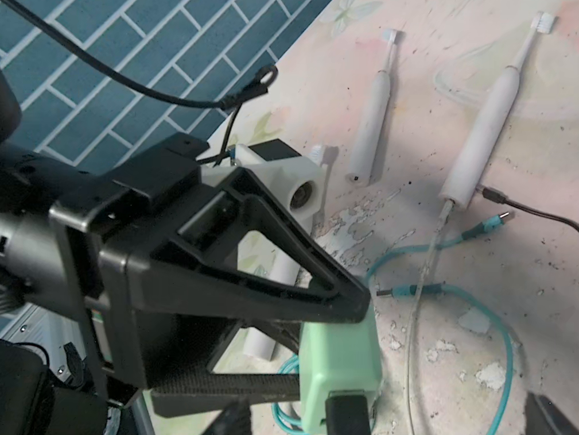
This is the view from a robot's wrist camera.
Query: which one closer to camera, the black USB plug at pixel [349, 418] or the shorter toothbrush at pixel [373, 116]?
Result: black USB plug
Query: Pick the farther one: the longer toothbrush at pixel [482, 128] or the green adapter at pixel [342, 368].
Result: longer toothbrush
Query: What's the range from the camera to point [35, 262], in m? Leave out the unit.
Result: 0.169
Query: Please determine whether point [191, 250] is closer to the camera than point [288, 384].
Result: Yes
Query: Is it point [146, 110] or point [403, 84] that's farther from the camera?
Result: point [146, 110]
